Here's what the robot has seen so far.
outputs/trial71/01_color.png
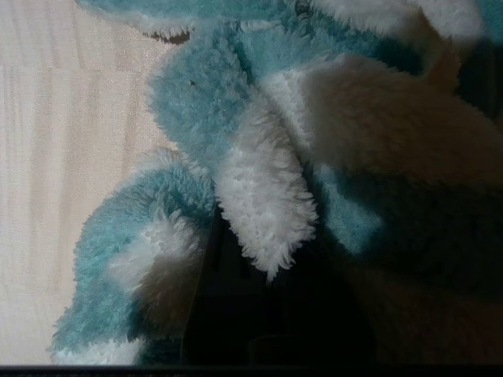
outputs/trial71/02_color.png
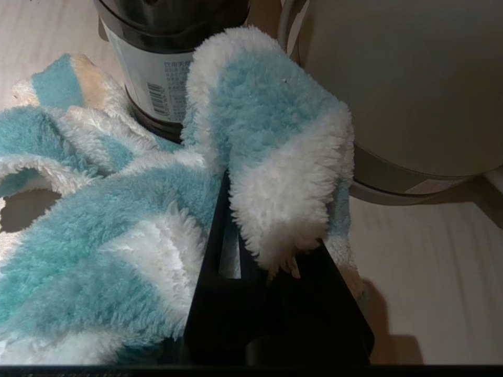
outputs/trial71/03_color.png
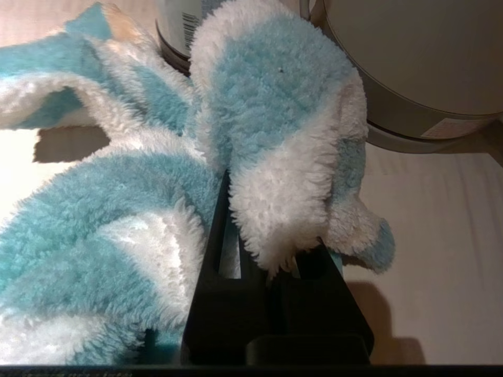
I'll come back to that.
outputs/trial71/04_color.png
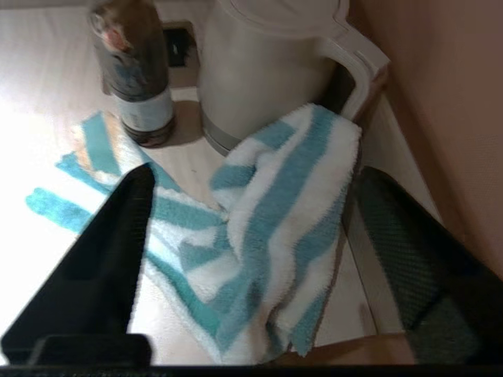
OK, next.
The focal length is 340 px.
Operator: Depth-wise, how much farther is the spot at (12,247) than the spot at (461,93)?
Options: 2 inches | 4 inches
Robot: 4 inches
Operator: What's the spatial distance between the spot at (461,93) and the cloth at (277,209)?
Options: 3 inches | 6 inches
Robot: 6 inches
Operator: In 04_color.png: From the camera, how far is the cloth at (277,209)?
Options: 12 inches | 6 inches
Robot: 12 inches
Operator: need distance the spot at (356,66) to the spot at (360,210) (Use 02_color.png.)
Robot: 4 inches
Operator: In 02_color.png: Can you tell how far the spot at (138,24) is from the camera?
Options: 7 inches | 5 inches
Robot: 5 inches
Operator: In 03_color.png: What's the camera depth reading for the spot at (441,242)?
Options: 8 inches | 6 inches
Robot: 8 inches
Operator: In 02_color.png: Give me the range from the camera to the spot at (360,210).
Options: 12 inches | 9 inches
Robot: 9 inches
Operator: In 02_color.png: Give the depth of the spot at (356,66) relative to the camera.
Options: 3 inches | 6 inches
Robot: 6 inches
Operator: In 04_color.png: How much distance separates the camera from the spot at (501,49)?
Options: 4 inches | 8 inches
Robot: 8 inches
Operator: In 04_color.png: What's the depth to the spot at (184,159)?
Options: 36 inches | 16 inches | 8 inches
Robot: 16 inches
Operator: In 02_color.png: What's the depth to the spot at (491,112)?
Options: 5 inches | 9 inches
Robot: 5 inches
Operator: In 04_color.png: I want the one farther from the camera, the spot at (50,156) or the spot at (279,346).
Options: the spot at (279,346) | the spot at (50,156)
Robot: the spot at (50,156)
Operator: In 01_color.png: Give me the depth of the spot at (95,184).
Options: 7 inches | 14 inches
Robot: 7 inches
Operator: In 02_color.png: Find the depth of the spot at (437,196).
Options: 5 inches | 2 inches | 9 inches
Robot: 9 inches
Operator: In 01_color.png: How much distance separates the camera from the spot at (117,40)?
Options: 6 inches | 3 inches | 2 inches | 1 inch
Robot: 6 inches
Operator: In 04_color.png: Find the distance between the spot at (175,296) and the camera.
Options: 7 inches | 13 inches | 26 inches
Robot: 13 inches
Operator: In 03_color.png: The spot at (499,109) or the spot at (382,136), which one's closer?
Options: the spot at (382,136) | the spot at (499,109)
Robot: the spot at (499,109)
